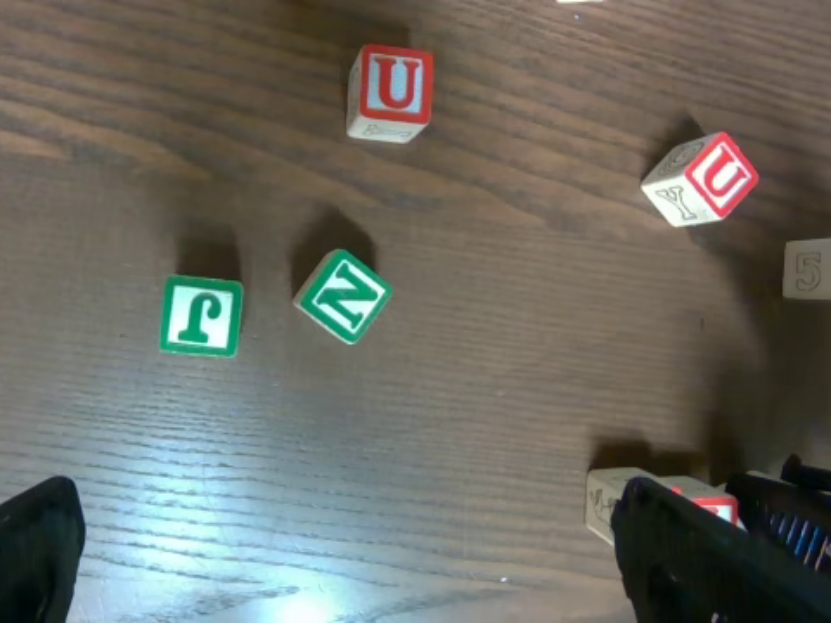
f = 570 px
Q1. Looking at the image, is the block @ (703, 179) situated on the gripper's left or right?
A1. Right.

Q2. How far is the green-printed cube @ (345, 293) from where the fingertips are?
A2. 14.0 cm.

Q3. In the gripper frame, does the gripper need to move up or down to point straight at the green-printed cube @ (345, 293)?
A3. Down.

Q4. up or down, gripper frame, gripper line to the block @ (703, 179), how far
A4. Up 1.5 cm.

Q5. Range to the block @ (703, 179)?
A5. 25.4 cm.

